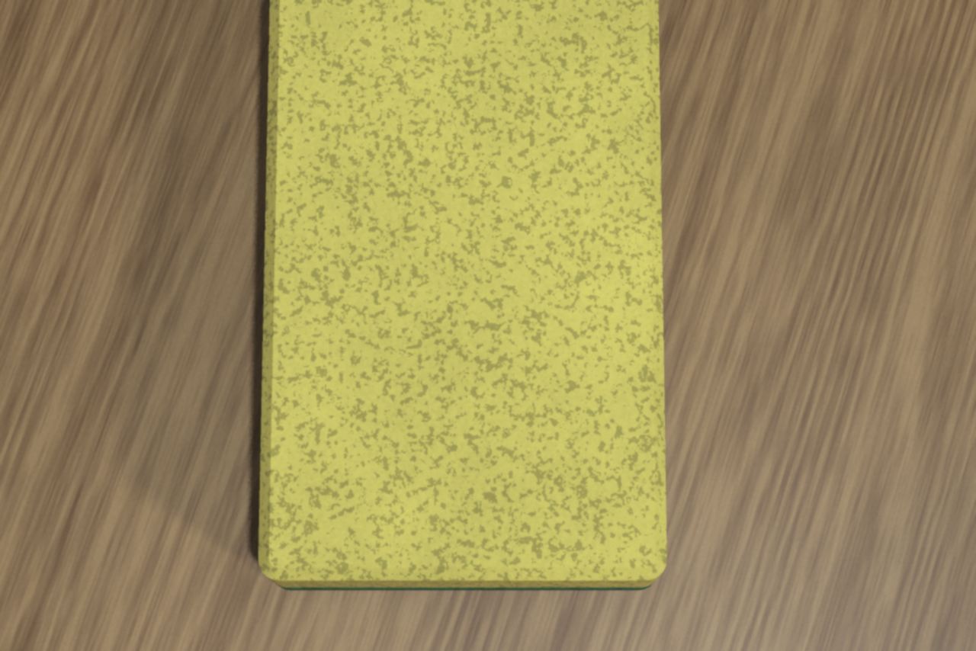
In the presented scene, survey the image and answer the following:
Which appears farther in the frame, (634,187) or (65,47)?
(65,47)

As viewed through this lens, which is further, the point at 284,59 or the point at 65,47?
the point at 65,47

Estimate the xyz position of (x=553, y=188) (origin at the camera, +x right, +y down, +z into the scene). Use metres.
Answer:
(0.012, -0.024, 0.390)

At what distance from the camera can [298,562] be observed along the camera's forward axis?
1.239 ft

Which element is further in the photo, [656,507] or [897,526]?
[897,526]

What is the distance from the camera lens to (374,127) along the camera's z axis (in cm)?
39.2

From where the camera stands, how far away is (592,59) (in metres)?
0.395

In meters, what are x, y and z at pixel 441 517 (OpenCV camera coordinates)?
(-0.008, 0.033, 0.379)

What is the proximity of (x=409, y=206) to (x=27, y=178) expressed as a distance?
0.079m

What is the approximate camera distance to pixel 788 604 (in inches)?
15.81

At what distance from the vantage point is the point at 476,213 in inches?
15.33

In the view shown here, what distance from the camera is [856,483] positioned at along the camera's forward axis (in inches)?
15.98

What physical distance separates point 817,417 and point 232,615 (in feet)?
0.373

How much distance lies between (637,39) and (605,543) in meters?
0.091

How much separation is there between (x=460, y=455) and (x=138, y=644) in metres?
0.072

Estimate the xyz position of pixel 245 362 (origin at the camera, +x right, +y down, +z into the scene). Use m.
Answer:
(-0.045, 0.007, 0.411)

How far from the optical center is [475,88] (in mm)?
394

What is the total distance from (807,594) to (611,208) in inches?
3.14

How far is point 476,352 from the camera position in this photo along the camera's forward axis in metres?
0.384

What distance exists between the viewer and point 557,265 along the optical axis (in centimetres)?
38.7

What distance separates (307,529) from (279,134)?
0.071 meters
